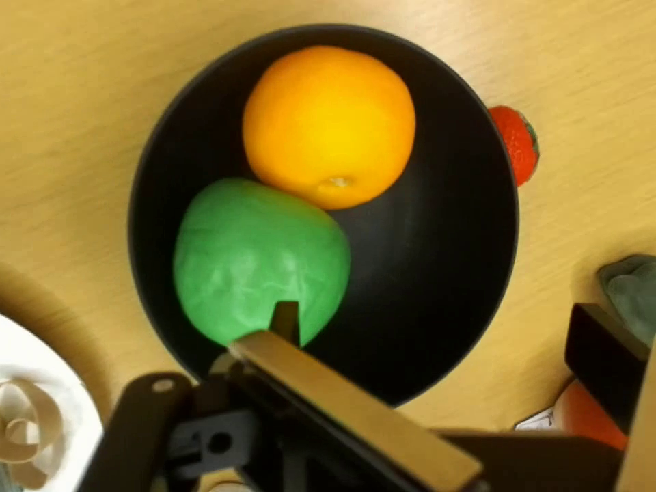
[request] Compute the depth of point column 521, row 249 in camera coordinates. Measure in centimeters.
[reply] 32.5 centimeters
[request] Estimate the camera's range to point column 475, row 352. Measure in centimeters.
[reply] 34.9 centimeters
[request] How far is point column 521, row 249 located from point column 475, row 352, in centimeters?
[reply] 8.0 centimeters
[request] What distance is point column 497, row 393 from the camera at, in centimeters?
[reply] 36.8 centimeters
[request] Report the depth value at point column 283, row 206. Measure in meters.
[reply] 0.213 meters
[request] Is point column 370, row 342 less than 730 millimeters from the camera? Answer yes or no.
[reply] Yes
